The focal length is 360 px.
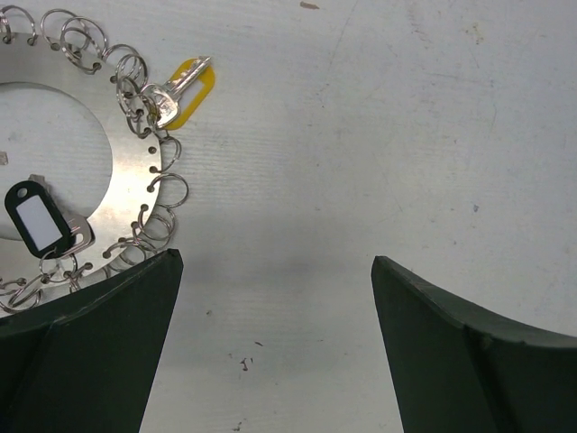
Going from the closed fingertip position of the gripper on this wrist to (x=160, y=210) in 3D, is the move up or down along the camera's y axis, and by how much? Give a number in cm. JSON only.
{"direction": "up", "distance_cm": 2.3}

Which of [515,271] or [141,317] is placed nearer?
[141,317]

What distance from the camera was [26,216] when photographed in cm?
19.3

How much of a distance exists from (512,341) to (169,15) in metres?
0.236

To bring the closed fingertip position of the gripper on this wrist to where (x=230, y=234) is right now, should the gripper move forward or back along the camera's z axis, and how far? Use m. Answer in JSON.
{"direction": "forward", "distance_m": 0.077}

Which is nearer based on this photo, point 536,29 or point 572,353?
point 572,353

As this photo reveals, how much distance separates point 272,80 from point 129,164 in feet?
0.337

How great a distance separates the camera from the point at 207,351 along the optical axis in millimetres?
227

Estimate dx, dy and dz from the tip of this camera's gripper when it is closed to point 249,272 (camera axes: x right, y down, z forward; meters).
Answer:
(-0.019, 0.017, 0.080)

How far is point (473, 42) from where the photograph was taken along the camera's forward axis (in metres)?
0.256

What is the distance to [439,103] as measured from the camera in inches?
9.93

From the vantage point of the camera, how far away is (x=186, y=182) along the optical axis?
21.8 centimetres

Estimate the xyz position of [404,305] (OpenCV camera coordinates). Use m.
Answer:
(0.036, 0.026, 0.109)

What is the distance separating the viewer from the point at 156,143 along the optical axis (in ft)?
0.686

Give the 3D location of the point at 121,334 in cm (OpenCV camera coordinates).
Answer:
(-4.7, 3.2, 9.9)

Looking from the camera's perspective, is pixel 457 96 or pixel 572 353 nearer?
pixel 572 353

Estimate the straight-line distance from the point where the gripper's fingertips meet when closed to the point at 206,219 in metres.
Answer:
0.088

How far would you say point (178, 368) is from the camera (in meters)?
0.223

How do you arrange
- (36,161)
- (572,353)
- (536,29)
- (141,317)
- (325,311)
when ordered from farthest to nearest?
1. (536,29)
2. (325,311)
3. (36,161)
4. (141,317)
5. (572,353)

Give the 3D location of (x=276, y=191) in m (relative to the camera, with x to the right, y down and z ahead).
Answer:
(-0.007, -0.019, 0.231)

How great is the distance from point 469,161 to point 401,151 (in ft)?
0.183

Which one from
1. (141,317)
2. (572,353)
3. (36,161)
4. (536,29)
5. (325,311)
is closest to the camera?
(572,353)

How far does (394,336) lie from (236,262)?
0.130 m

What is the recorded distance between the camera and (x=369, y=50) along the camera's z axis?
0.786 feet

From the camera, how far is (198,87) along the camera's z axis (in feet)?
0.709

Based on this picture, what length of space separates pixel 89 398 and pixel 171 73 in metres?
0.186
